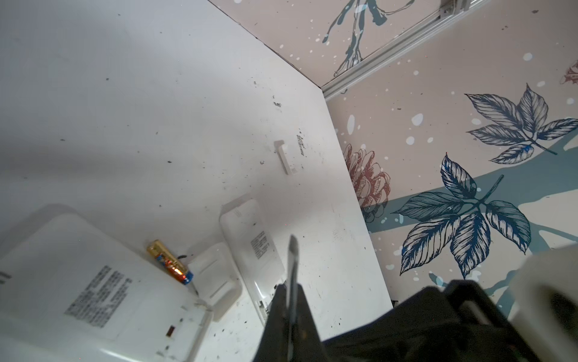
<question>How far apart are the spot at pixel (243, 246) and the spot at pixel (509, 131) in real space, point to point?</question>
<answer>69.8 centimeters</answer>
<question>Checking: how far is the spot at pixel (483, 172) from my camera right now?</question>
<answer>54.3 centimeters</answer>
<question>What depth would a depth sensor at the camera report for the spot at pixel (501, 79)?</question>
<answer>51.8 centimeters</answer>
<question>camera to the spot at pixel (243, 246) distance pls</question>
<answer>21.6 centimeters</answer>
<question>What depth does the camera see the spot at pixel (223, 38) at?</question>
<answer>33.1 centimeters</answer>
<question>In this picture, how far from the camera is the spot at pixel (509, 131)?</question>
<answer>51.2 centimeters</answer>
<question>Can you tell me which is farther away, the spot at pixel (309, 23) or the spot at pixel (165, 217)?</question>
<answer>the spot at pixel (309, 23)</answer>
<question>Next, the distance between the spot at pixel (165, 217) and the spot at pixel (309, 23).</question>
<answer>51.8 centimeters</answer>
